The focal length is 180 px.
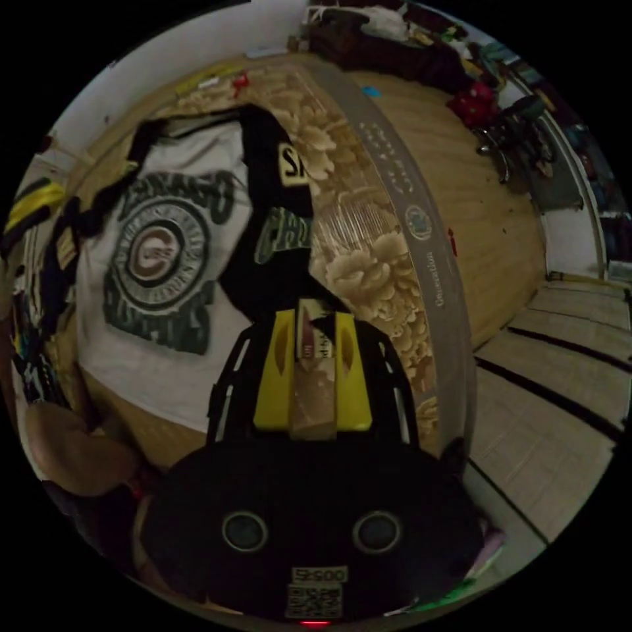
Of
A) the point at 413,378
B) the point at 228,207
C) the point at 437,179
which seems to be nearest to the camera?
the point at 228,207

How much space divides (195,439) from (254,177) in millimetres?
562

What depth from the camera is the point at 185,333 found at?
0.285 meters

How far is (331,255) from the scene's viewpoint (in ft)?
0.974

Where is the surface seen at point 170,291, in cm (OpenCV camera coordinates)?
(-26.5, -5.1, 27.1)

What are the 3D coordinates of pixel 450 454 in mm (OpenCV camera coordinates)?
(448, 449, 419)

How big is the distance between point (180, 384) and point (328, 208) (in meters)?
0.438

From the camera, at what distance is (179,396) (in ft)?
0.999

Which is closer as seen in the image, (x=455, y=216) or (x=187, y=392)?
(x=187, y=392)

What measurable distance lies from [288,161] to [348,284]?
0.807 feet

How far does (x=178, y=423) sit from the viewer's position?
0.315 m

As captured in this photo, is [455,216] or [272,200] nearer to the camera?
[272,200]

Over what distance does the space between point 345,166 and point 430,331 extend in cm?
37.3

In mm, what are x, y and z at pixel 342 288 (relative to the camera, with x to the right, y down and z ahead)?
(43, -54, 306)

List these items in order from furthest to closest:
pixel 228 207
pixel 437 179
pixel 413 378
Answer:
pixel 437 179 > pixel 413 378 > pixel 228 207

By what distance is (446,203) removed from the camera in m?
0.805

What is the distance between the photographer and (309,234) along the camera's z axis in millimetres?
285

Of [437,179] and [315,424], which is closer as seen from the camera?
[315,424]

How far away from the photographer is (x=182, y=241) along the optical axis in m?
0.259

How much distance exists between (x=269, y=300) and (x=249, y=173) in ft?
0.752

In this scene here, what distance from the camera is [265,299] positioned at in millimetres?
289

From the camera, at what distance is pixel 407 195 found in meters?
0.306
